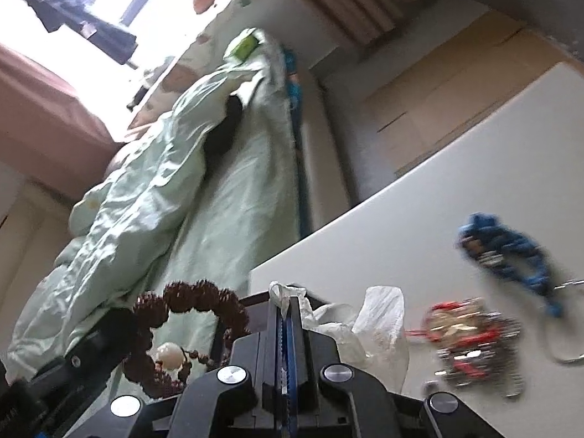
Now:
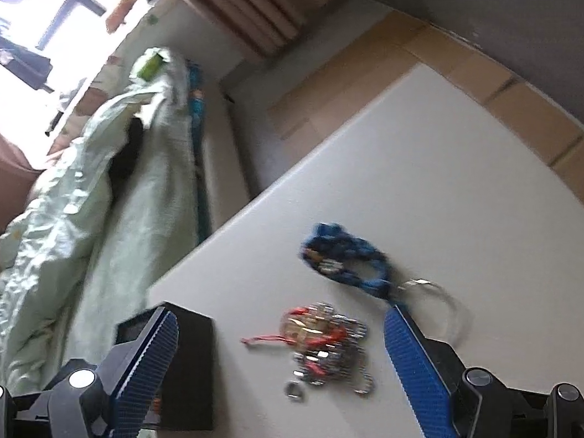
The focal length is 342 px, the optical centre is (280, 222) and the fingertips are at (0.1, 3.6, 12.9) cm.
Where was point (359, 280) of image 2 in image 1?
[520, 275]
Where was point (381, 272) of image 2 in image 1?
[541, 269]
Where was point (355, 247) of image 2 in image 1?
[513, 241]
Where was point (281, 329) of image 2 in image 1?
[423, 324]
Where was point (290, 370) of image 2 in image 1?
[431, 369]
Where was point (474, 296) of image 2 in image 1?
out of view
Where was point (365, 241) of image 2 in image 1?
[523, 236]
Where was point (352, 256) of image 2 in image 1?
[510, 251]
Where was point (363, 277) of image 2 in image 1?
[523, 272]
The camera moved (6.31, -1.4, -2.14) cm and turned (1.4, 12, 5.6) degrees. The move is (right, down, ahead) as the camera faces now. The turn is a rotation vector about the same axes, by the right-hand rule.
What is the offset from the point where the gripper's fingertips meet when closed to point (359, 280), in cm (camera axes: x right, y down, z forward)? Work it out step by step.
Same point in image 1: (520, 275)
Lens distortion: too large to triangulate
Depth by eye ≈ 22.5 cm
Right of the camera ≈ 5.4 cm
Down from the camera ≈ 3.9 cm
Offset = (right, down, depth) - fingertips = (5.4, 3.9, 22.5) - (0.1, 3.6, 12.9) = (5.3, 0.3, 9.6) cm
Is that point where the fingertips would close? no
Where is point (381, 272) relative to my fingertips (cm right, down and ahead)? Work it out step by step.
Same point in image 1: (541, 269)
Lens distortion: too large to triangulate
Depth by eye ≈ 22.2 cm
Right of the camera ≈ 6.8 cm
Down from the camera ≈ 3.4 cm
Offset = (right, down, depth) - fingertips = (6.8, 3.4, 22.2) - (0.1, 3.6, 12.9) = (6.7, -0.2, 9.3) cm
Is that point where the fingertips would close? no
